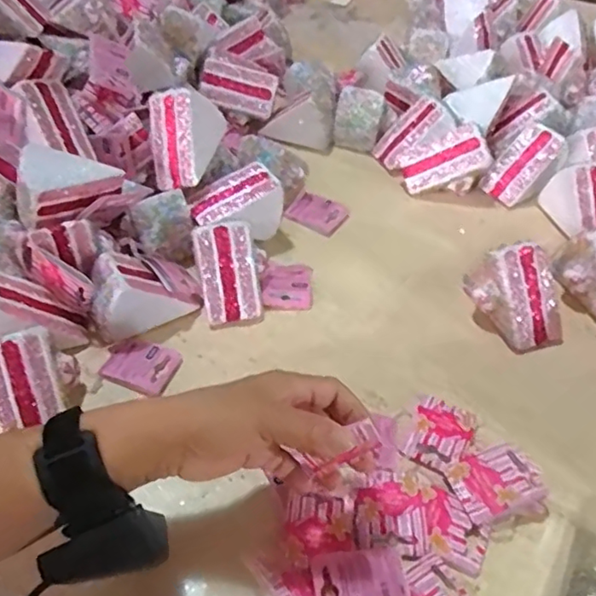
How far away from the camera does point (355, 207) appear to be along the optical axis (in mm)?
636

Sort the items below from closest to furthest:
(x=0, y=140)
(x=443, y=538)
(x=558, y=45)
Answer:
(x=443, y=538) < (x=0, y=140) < (x=558, y=45)

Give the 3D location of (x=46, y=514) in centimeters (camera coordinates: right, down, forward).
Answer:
(-14.1, 12.1, 32.2)

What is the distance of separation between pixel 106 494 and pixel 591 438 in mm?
369

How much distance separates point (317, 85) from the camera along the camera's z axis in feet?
2.22

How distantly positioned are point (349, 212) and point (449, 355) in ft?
0.61

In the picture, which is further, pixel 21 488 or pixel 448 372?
pixel 448 372

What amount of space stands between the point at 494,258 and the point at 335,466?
243mm

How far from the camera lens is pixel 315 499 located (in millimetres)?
405

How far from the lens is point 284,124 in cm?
66.3

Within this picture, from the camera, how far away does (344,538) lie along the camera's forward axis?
39.1 cm

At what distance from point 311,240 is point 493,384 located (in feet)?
0.71

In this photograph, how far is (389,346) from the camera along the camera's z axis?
531 mm

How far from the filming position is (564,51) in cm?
73.1

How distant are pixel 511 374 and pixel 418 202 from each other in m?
0.22

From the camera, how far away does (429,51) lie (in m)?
0.79

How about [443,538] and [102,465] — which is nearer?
[102,465]

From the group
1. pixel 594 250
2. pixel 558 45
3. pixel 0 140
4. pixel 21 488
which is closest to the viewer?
pixel 21 488

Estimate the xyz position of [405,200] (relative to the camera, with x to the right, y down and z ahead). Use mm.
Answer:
(114, -103, 646)

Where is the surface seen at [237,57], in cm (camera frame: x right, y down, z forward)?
(-7.3, -28.6, 71.3)

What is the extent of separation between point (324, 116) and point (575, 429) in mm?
402

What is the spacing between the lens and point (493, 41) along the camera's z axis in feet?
2.60

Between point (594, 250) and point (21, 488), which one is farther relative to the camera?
point (594, 250)
